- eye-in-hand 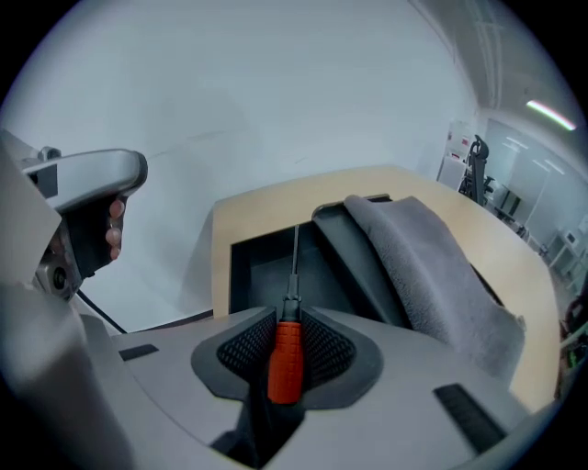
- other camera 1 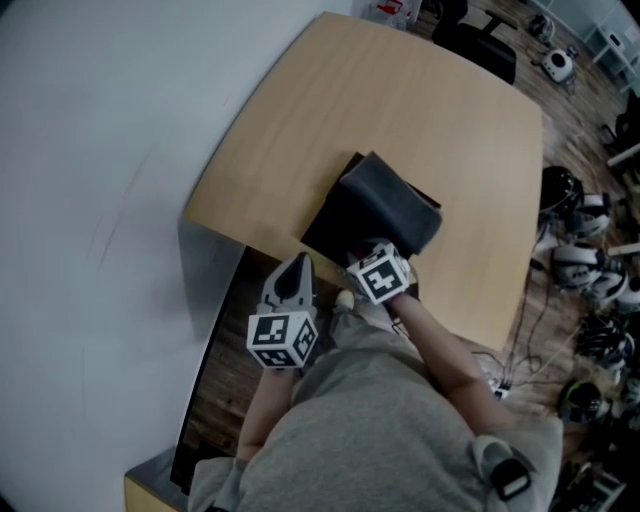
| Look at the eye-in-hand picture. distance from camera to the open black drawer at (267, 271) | 19.5 centimeters |
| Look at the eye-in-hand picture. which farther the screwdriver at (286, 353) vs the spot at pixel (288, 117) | The spot at pixel (288, 117) |
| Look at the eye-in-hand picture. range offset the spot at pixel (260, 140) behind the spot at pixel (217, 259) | 16.1 centimeters |
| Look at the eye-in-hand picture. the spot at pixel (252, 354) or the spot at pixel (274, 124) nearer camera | The spot at pixel (252, 354) |
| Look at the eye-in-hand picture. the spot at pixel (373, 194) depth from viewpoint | 36.8 centimeters |
